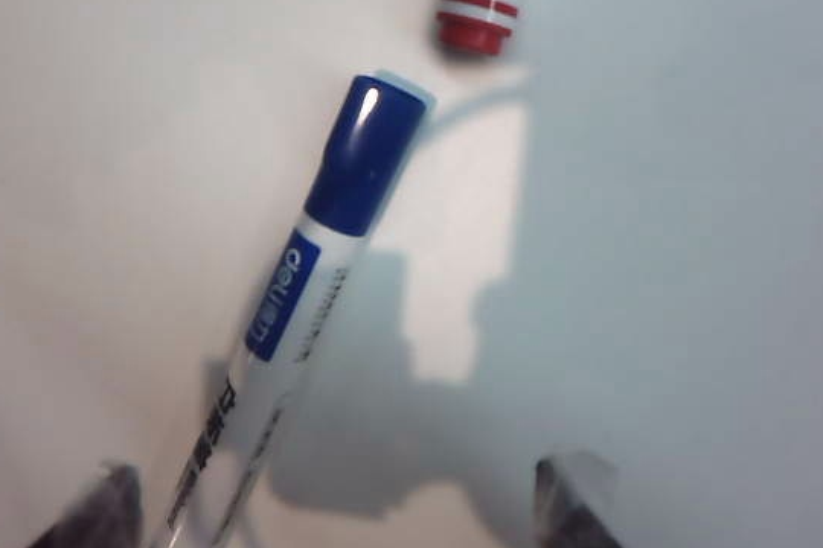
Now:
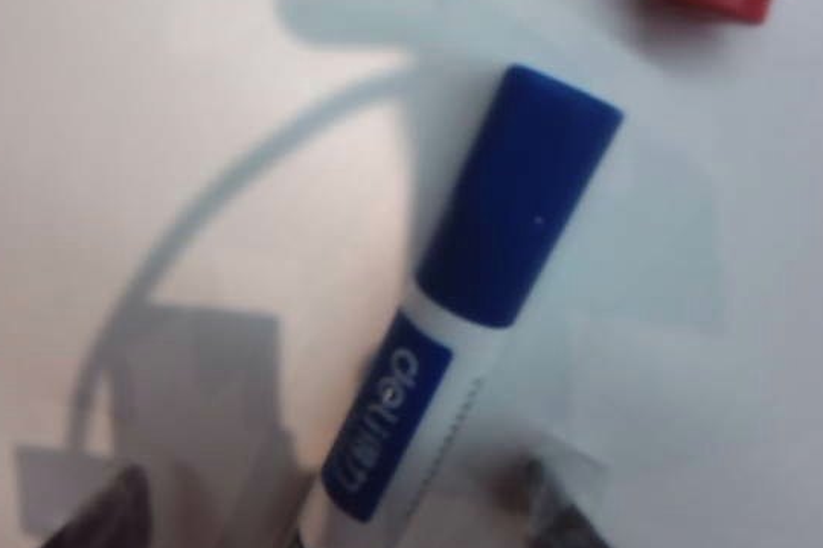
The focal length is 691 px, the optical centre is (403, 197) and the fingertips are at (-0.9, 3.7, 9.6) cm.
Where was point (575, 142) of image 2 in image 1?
[394, 119]
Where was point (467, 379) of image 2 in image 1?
[332, 268]
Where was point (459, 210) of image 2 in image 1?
[328, 164]
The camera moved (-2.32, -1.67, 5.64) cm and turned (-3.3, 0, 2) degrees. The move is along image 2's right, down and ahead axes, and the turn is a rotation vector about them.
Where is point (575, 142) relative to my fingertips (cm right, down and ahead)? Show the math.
In image 1: (394, 119)
Lens distortion: small
Without the rotation = (394, 119) rotated by (3.3, 0, -2) degrees = (390, 79)
Parallax in x = 390 - 575 = -185 px
Pixels from centre = 390 - 403 = -13 px
Depth = (focal length * move right - pixels from centre * move ahead) / parallax = (691 * (-2.32) - (-13) * 5.64) / (-185) = (-1603.12 - (-73.32)) / (-185) = -1529.8 / (-185) = 8.3 cm
Right of the camera = (x - centre x) * depth / focal length = (575 - 403) * 8.3 / 691 = 2.1 cm
Down from the camera = (y - centre y) * depth / focal length = (142 - 197) * 8.3 / 691 = -0.7 cm
Offset = (right, down, depth) - fingertips = (2.1, -0.7, 8.3) - (-0.9, 3.7, 9.6) = (3.0, -4.4, -1.3) cm
Would closing now pinch that exact spot? no
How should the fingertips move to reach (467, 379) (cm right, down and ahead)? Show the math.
In image 1: (332, 268)
Lens distortion: small
Without the rotation = (332, 268) rotated by (3.3, 0, -2) degrees = (334, 230)
Parallax in y = 230 - 379 = -149 px
Pixels from centre = 230 - 197 = 33 px
Depth = (focal length * move down - pixels from centre * move ahead) / parallax = (691 * (-1.67) - 33 * 5.64) / (-149) = (-1153.97 - 186.12) / (-149) = -1340.09 / (-149) = 9.0 cm
Right of the camera = (x - centre x) * depth / focal length = (467 - 403) * 9.0 / 691 = 0.8 cm
Down from the camera = (y - centre y) * depth / focal length = (379 - 197) * 9.0 / 691 = 2.4 cm
Offset = (right, down, depth) - fingertips = (0.8, 2.4, 9.0) - (-0.9, 3.7, 9.6) = (1.7, -1.3, -0.6) cm
Would closing now pinch that exact spot? maybe
